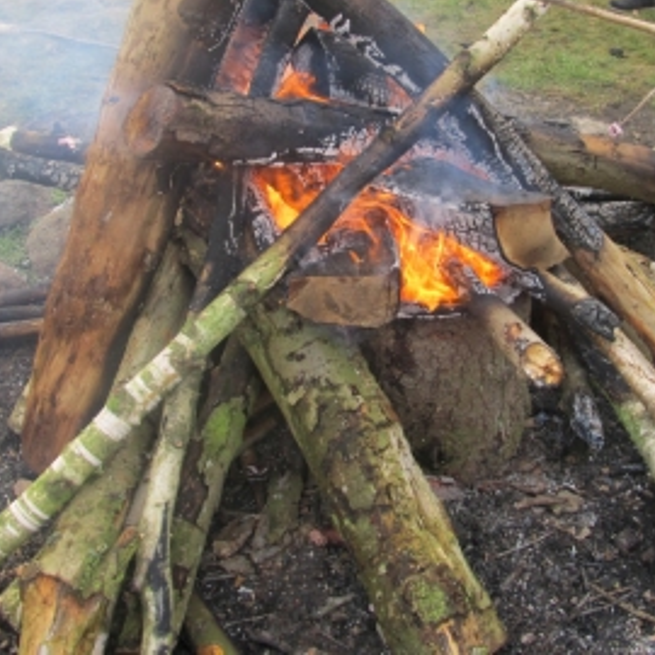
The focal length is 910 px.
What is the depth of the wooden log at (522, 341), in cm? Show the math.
Edges: (472, 297), (560, 384)
Real span ≈ 32.8 cm
Apparent span = √((560 − 472)² + (384 − 297)²) = 124 px
Depth = focal length × real span / apparent span = 910 × 32.8 / 124 = 240.7 cm
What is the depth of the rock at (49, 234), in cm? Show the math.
Edges: (67, 198), (43, 280)
Real span ≈ 39.0 cm
Apparent span = √((67 − 43)² + (280 − 198)²) = 85 px
Depth = focal length × real span / apparent span = 910 × 39.0 / 85 = 417.5 cm
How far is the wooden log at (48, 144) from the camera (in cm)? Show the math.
Edges: (11, 140), (87, 151)
Real span ≈ 32.4 cm
Apparent span = √((87 − 11)² + (151 − 140)²) = 77 px
Depth = focal length × real span / apparent span = 910 × 32.4 / 77 = 382.9 cm
